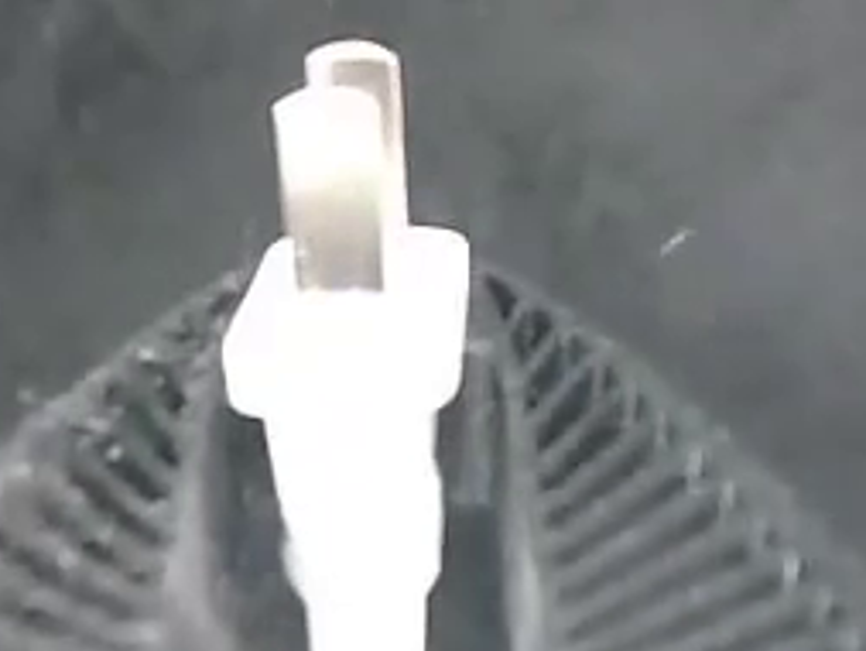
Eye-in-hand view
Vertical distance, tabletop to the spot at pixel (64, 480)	4.4 cm
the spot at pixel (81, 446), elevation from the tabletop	4.0 cm
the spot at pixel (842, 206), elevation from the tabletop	0.0 cm
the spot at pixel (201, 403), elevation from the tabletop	3.6 cm
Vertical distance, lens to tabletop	14.5 cm
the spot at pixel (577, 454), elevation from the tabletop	4.2 cm
